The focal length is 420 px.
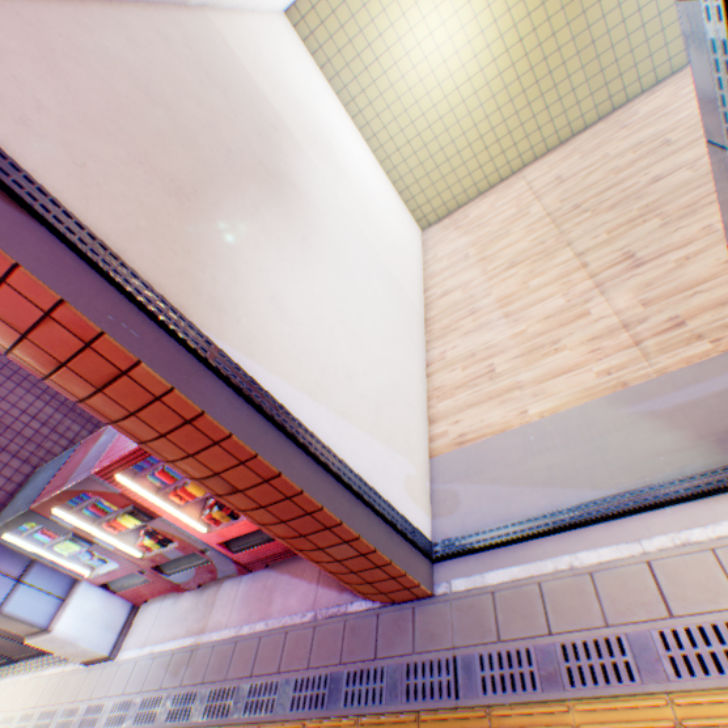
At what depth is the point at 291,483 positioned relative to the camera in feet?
8.12

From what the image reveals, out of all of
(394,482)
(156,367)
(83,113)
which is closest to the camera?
(156,367)

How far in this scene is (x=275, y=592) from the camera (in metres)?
4.32

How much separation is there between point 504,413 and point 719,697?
2456 millimetres

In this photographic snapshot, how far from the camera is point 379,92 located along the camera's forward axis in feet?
25.0

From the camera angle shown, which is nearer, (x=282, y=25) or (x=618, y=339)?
(x=618, y=339)

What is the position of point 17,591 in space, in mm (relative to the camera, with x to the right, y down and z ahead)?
(-3946, 2596, 4783)

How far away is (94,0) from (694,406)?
5.08 metres

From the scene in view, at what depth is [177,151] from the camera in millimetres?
2972

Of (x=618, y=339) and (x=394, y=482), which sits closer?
(x=394, y=482)

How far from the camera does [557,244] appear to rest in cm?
565

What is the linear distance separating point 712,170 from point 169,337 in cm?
268

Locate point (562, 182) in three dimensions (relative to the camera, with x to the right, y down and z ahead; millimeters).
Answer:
(3208, -2921, 6788)

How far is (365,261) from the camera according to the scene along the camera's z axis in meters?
5.29

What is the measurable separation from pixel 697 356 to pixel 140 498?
499cm

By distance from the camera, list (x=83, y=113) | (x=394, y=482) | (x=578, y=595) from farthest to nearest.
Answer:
1. (x=394, y=482)
2. (x=578, y=595)
3. (x=83, y=113)

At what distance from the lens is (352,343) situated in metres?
3.99

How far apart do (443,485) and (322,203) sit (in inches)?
133

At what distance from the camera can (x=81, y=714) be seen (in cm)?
484

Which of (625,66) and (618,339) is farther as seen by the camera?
(625,66)

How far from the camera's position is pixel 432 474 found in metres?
4.14

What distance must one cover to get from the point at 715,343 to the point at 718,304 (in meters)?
0.47

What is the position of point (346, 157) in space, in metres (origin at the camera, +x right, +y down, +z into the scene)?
(-0.27, -3.18, 6.57)
